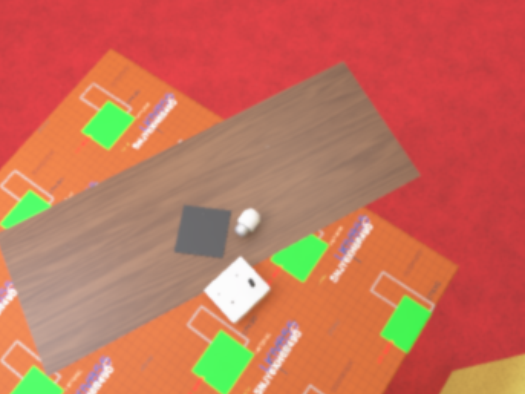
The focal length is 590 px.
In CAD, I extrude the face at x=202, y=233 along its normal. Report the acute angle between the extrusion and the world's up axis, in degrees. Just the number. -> 0
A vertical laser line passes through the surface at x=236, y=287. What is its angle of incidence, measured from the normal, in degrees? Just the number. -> 0
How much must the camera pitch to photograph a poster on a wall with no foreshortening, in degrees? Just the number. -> 70
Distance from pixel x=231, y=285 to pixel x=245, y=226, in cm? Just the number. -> 8.5
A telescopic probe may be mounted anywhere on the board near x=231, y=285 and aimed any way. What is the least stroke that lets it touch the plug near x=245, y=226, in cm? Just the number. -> 3.0
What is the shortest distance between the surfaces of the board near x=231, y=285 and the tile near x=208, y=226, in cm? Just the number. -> 2.0
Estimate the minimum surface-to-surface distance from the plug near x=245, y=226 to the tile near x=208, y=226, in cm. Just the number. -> 1.4
